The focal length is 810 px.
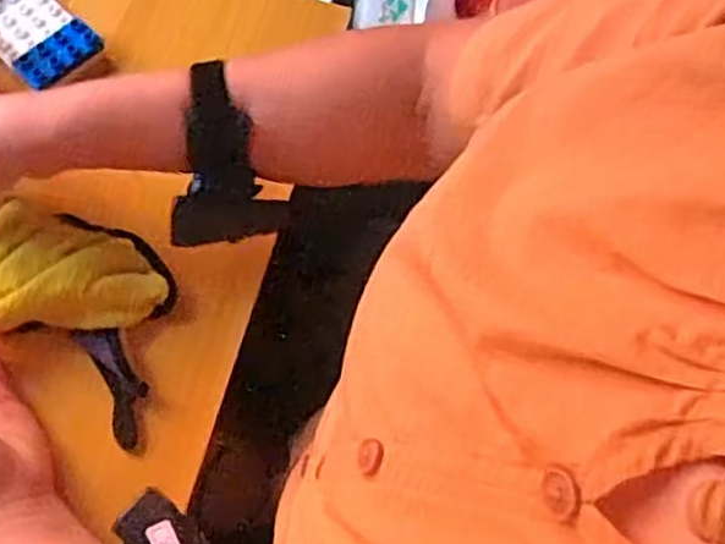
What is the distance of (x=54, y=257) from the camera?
1.556ft

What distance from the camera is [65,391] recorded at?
490 millimetres

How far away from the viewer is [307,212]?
0.585 meters

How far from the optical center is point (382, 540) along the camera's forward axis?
27.2cm

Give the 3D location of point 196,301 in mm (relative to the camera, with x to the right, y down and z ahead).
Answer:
(-111, 19, 519)

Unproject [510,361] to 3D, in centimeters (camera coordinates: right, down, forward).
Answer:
(3.9, 2.5, 25.0)

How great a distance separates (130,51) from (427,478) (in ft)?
1.402

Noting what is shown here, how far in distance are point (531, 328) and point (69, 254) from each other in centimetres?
32.7

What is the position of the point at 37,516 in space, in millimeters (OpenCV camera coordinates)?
(-178, 133, 424)

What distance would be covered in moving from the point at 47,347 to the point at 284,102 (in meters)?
0.216

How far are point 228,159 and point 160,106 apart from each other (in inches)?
1.94

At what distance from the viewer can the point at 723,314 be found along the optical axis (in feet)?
0.736

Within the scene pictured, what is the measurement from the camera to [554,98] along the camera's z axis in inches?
12.16

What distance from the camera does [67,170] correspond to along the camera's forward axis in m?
0.467

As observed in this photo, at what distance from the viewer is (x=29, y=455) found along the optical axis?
0.443 meters

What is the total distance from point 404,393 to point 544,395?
0.202 feet

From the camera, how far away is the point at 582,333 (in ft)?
0.780
